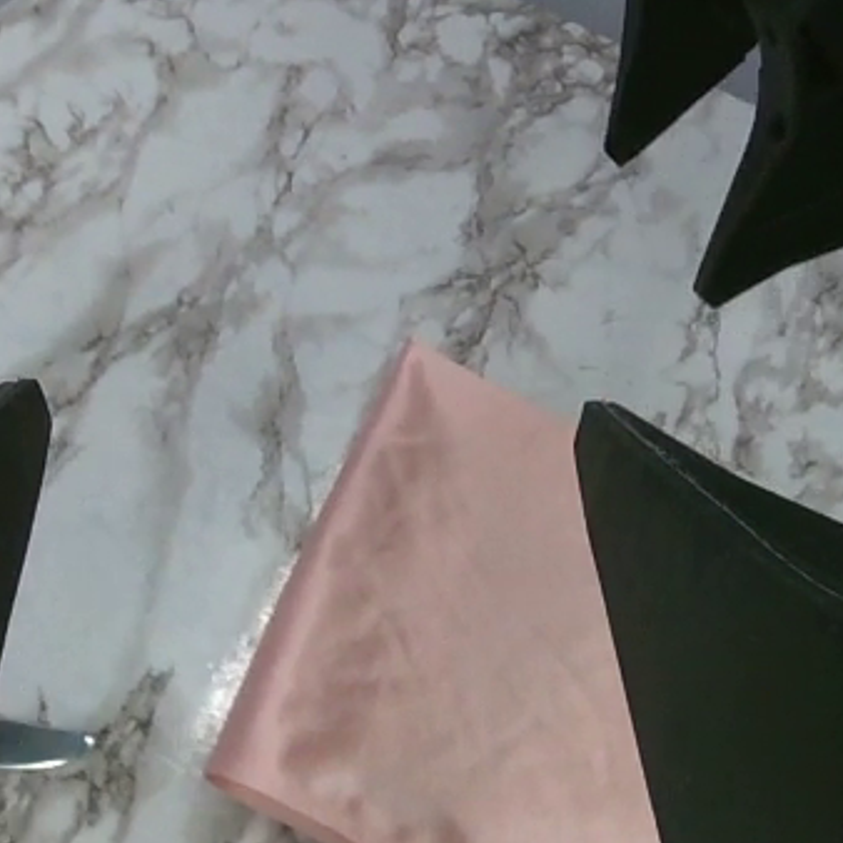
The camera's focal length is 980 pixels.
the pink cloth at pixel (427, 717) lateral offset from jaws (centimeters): 4.6 to the right
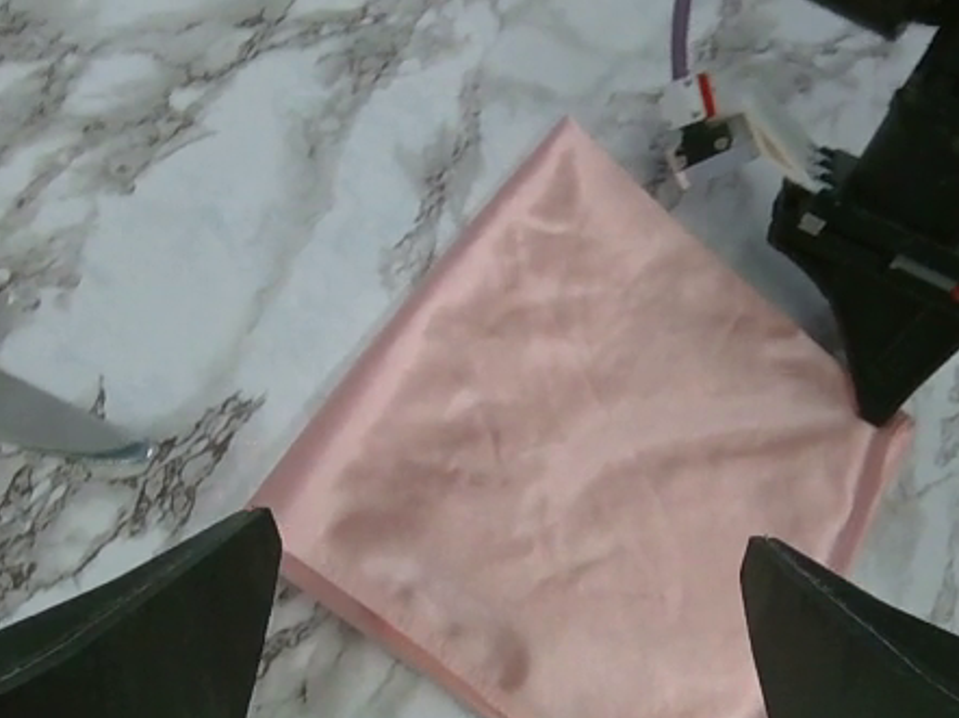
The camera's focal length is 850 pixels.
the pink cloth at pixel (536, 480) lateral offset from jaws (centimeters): 0.5 to the right
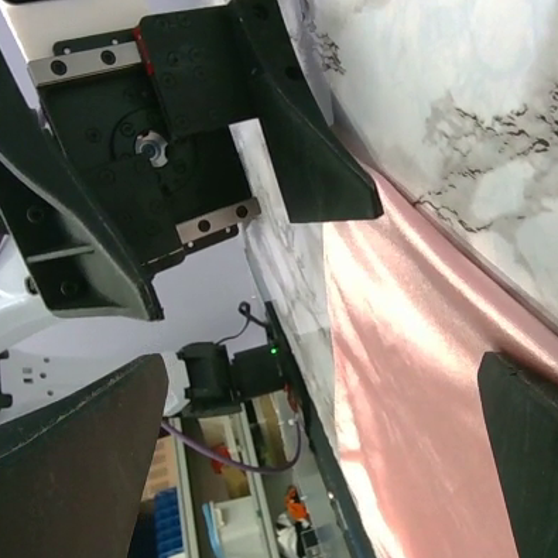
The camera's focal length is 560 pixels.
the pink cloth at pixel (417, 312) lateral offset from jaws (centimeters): 3.2 to the right
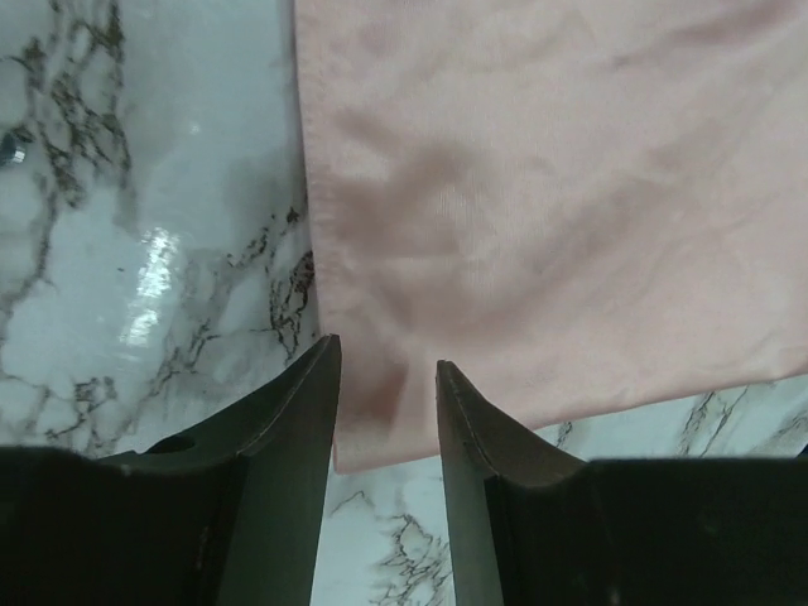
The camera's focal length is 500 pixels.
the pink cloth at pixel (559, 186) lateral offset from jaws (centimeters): 5.9 to the right
